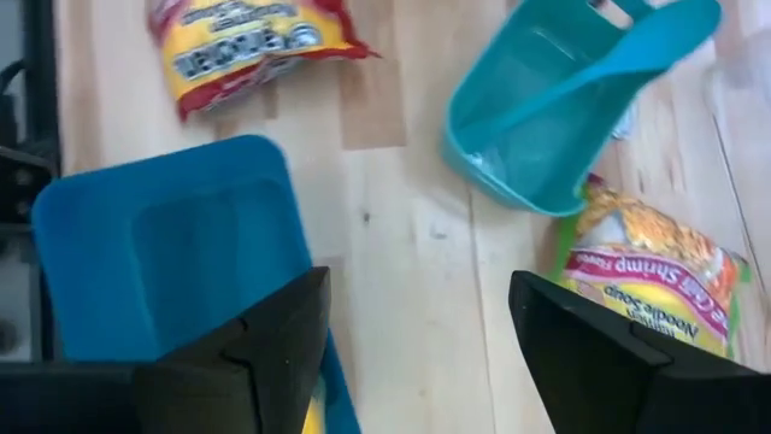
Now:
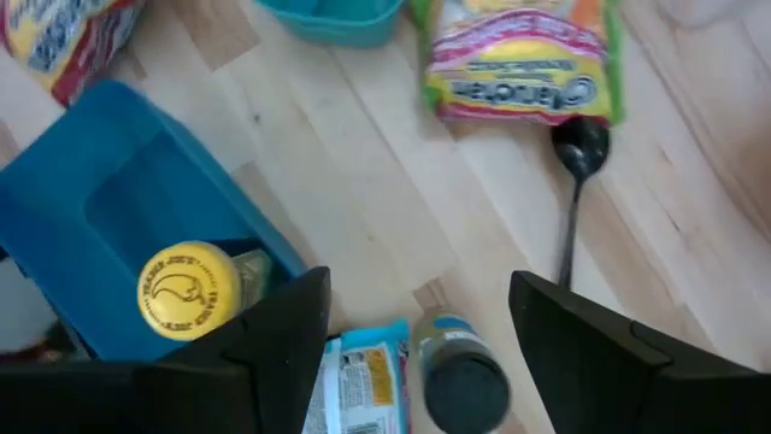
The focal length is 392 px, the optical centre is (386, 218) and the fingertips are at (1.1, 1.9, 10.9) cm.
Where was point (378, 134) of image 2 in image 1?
[476, 291]
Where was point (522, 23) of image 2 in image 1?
[669, 274]
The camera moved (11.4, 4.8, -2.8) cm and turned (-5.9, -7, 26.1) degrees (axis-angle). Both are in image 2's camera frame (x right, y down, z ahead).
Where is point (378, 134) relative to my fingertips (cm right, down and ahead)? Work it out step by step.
Same point in image 1: (476, 291)
Lens distortion: small
Corrected for the turn = (476, 291) rotated by (5.9, 7, -26.1) degrees = (541, 194)
Disparity in x = 541 - 378 = 163 px
Pixels from centre = 541 - 386 = 155 px
Depth = (focal length * move right - pixels from centre * move ahead) / disparity = (392 * 11.4 - 155 * (-2.8)) / 163 = (4468.8 - (-434)) / 163 = 4902.8 / 163 = 30.1 cm
Right of the camera = (x - centre x) * depth / focal length = (378 - 386) * 30.1 / 392 = -0.6 cm
Down from the camera = (y - centre y) * depth / focal length = (134 - 218) * 30.1 / 392 = -6.5 cm
From the fingertips = (right, down, depth) - fingertips = (-0.6, -6.5, 30.1) - (1.1, 1.9, 10.9) = (-1.7, -8.4, 19.2) cm
Between the fingers? no
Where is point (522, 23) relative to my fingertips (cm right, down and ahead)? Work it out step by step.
Same point in image 1: (669, 274)
Lens distortion: small
Corrected for the turn = (669, 274) rotated by (5.9, 7, -26.1) degrees = (736, 82)
Disparity in x = 736 - 522 = 214 px
Pixels from centre = 736 - 386 = 350 px
Depth = (focal length * move right - pixels from centre * move ahead) / disparity = (392 * 11.4 - 350 * (-2.8)) / 214 = (4468.8 - (-980)) / 214 = 5448.8 / 214 = 25.5 cm
Right of the camera = (x - centre x) * depth / focal length = (522 - 386) * 25.5 / 392 = 8.8 cm
Down from the camera = (y - centre y) * depth / focal length = (23 - 218) * 25.5 / 392 = -12.7 cm
From the fingertips = (right, down, depth) - fingertips = (8.8, -12.7, 25.5) - (1.1, 1.9, 10.9) = (7.7, -14.6, 14.6) cm
Between the fingers? no
